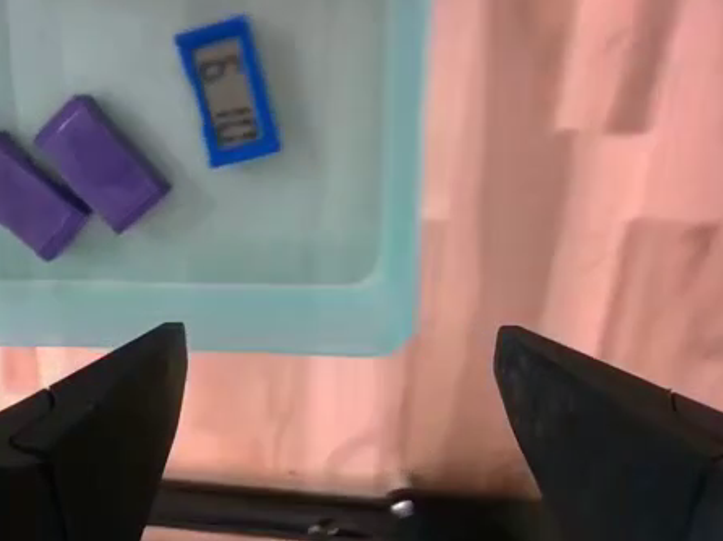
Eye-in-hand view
From the image, estimate how long the small blue digital timer @ [218, 46] really is.
A: 1.1 inches B: 2.4 inches C: 5.1 inches
Answer: B
Tell me the distance between the camera and the small blue digital timer @ [218, 46].
A: 9.3 inches B: 19.0 inches C: 38.7 inches
Answer: A
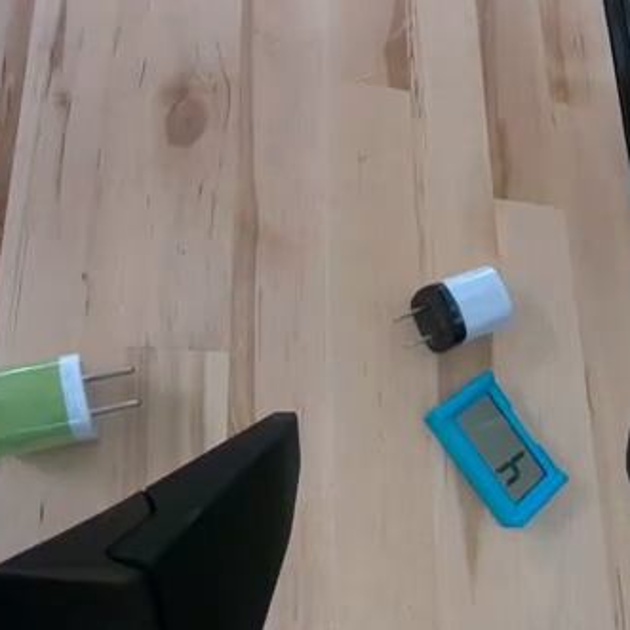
From the image, estimate how long the blue digital clock @ [512, 474] really is.
A: 2.5 inches B: 3.5 inches
Answer: A
Tell me the distance between the camera and the blue digital clock @ [512, 474].
A: 1.5 inches B: 5.6 inches C: 2.9 inches D: 10.8 inches
Answer: D
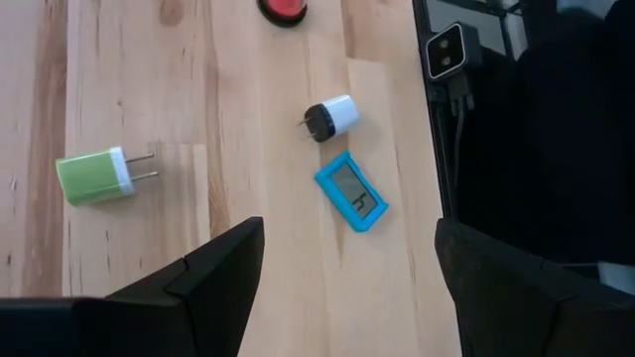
Tell me the distance between the camera and the blue digital clock @ [353, 196].
A: 5.1 inches B: 10.9 inches
Answer: B
